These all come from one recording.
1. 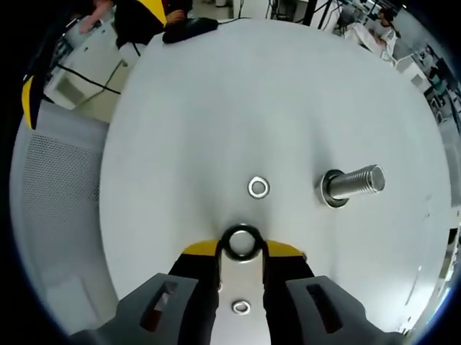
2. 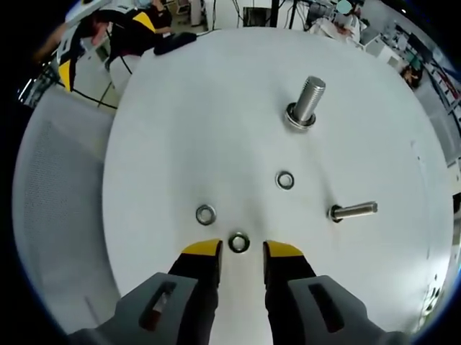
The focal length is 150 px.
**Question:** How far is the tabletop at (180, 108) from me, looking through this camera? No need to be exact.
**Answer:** Approximately 18 centimetres.

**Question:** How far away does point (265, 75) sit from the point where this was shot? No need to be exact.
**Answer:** Approximately 19 centimetres.

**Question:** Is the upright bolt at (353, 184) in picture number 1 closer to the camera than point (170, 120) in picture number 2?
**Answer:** Yes.

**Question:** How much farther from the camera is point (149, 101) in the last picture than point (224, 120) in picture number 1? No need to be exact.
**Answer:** 4 centimetres.

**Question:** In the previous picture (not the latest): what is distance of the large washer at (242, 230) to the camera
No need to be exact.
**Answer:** Approximately 12 centimetres.

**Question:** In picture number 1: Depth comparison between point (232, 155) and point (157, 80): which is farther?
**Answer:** Point (157, 80).

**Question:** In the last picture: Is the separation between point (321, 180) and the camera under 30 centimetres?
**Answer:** Yes.

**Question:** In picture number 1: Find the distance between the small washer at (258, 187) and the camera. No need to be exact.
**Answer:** Approximately 13 centimetres.

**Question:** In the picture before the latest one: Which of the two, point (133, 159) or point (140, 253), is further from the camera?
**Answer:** Point (133, 159).

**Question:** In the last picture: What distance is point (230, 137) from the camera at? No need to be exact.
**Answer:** Approximately 16 centimetres.

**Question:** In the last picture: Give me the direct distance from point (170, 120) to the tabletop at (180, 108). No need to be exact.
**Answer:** Approximately 2 centimetres.

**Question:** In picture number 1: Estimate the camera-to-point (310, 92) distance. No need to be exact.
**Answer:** Approximately 15 centimetres.

